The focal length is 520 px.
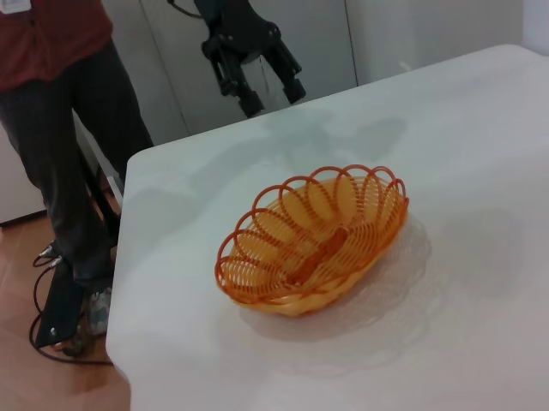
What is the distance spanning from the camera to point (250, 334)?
16.23 inches

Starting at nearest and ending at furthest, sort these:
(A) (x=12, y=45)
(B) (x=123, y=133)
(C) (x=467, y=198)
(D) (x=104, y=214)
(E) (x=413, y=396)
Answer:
(E) (x=413, y=396), (C) (x=467, y=198), (A) (x=12, y=45), (B) (x=123, y=133), (D) (x=104, y=214)

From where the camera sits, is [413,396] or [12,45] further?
[12,45]

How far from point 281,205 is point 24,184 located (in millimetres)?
1988

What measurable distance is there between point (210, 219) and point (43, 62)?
0.911 m

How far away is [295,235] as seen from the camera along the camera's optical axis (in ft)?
1.548

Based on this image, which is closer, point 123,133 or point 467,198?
point 467,198

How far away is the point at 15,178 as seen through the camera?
7.007 ft

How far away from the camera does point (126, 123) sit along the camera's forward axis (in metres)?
1.497

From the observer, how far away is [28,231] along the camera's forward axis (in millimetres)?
2170

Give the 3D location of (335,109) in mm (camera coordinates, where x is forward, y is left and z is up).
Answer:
(740, -79, 140)

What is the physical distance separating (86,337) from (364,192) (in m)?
1.326

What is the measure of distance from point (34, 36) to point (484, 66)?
0.994 meters

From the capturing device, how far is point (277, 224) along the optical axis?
0.475 m

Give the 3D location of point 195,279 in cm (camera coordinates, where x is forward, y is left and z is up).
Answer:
(48.5, 7.9, -6.7)

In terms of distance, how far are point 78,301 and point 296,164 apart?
3.870 ft

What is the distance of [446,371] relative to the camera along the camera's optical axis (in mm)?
350

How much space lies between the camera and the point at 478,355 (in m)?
0.356

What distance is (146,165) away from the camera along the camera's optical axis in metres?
0.718

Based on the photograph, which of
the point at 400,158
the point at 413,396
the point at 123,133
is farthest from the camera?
the point at 123,133

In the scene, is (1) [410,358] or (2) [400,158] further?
(2) [400,158]

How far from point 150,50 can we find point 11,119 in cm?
75.3

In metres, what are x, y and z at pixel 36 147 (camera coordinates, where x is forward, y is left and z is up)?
(1.376, 0.639, 0.157)
